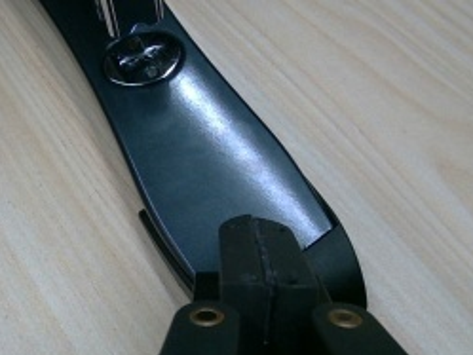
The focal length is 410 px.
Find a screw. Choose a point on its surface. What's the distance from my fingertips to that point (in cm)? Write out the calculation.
Where the fingertips would meet: at (248, 251), depth ≈ 11.2 cm
Screw: at (141, 57), depth ≈ 13.9 cm
Forward = object depth - fingertip depth = 13.9 - 11.2 = 2.7 cm
Right of the fingertips ≈ -3.4 cm
Down from the fingertips ≈ -6.4 cm
Straight-line distance = √(forward² + right² + down²) = √(2.7² + (-3.4)² + (-6.4)²) = 7.7 cm
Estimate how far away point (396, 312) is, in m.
0.12
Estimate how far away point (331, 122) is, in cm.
15.0
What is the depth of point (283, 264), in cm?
8.0
